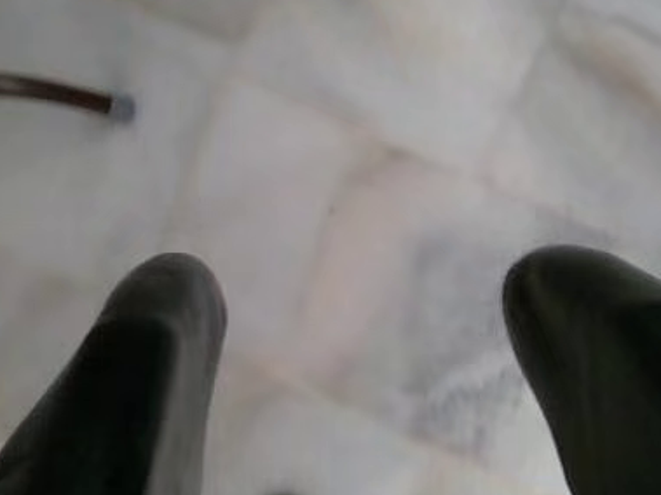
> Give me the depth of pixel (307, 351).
63.1 cm.
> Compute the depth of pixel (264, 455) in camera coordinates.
61.2 cm.
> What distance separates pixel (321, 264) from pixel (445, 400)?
16.4 cm.
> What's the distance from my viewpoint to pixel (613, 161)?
67.6 cm.
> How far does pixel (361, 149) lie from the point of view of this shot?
67.0 cm.
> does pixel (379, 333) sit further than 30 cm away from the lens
Yes.
